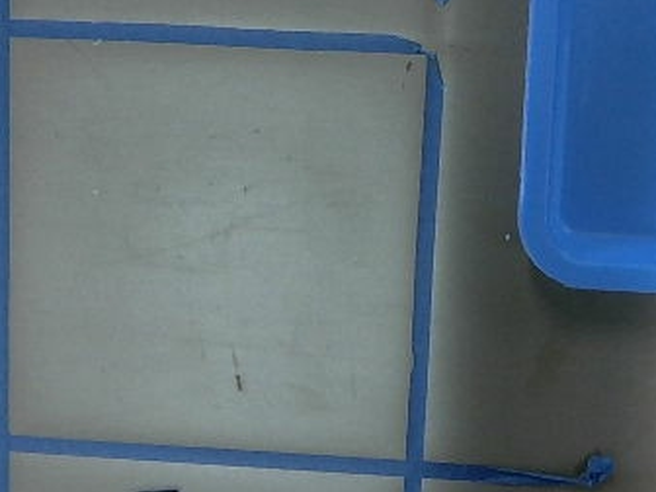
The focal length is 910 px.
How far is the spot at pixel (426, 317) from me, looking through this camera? Roughly 50.9 cm
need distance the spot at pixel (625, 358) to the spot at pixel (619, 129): Roughly 12.6 cm
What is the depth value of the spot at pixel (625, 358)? Roughly 49.8 cm
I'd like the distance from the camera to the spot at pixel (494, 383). Roughly 51.2 cm
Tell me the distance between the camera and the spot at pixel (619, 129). Roughly 47.2 cm
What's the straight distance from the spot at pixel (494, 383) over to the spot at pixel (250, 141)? Roughly 19.0 cm
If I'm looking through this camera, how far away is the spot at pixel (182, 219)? Roughly 51.5 cm
